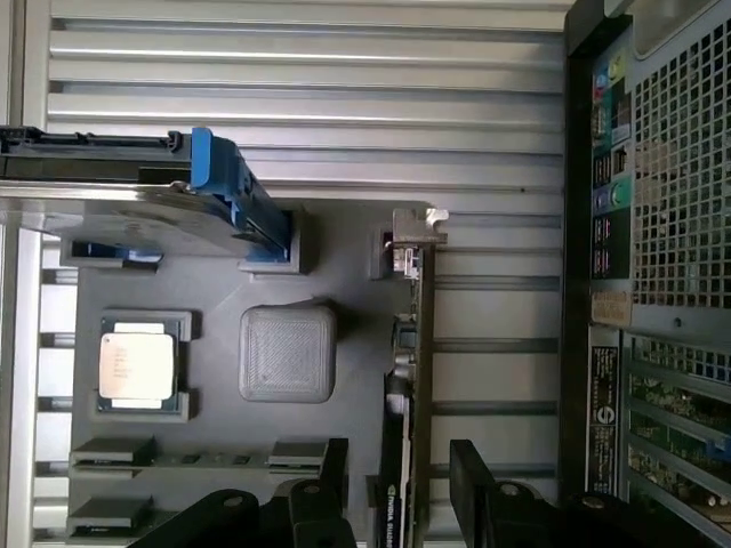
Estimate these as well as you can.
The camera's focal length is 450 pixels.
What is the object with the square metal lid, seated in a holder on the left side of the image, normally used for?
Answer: It is normally used to carry out the instructions and calculations of a computer.
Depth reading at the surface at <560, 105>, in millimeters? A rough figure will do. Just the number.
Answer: 290
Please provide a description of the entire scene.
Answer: A grey fixture holding several computer parts, including a processor and circuit boards standing on edge, rests on a ridged silver surface. A drive in a carrier with blue parts stands at the upper left, while a computer chassis with colored ports and a perforated metal panel occupies the right side. Black gripper fingers are visible at the bottom of the view.
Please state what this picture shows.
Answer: The picture shows a top-down view of computer components held in a grey fixture on a ridged metallic surface, with a computer chassis along the right side.
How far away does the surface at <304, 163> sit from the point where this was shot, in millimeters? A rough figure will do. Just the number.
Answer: 286
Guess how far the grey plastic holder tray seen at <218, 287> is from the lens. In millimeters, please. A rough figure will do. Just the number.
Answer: 276
